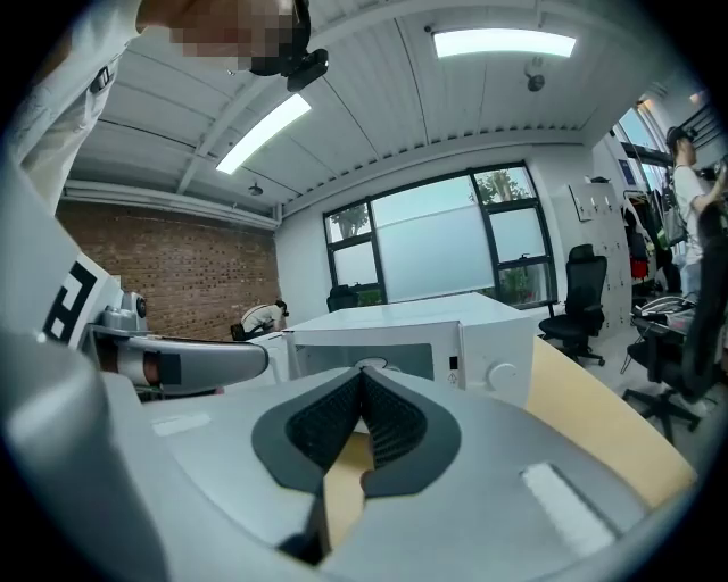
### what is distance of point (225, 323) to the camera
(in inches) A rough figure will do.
It's 86 inches away.

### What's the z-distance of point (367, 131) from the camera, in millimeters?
1595 millimeters from the camera.

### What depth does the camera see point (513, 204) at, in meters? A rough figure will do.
The camera is 1.81 meters from point (513, 204).

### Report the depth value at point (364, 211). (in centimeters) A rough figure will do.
Maybe 270 centimeters.

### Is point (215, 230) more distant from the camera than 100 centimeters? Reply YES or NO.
YES

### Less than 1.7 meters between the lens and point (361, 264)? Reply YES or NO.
NO

